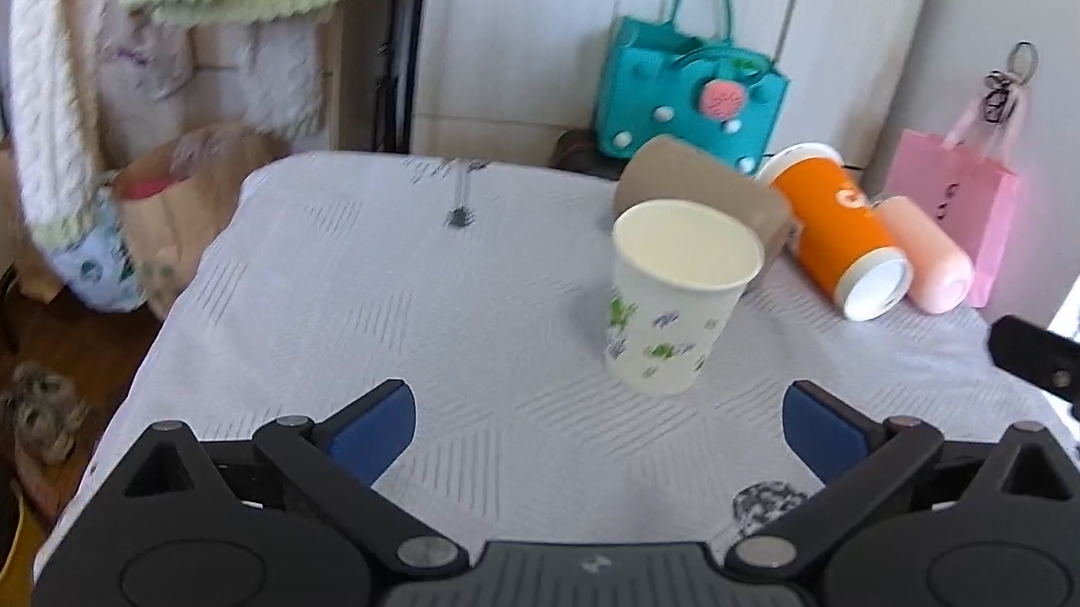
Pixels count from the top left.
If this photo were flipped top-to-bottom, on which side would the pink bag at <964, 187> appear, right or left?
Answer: right
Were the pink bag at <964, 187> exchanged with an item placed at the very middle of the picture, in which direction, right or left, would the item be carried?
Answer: right
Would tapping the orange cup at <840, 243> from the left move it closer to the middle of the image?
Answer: no
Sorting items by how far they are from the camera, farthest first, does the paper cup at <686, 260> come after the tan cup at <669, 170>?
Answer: yes
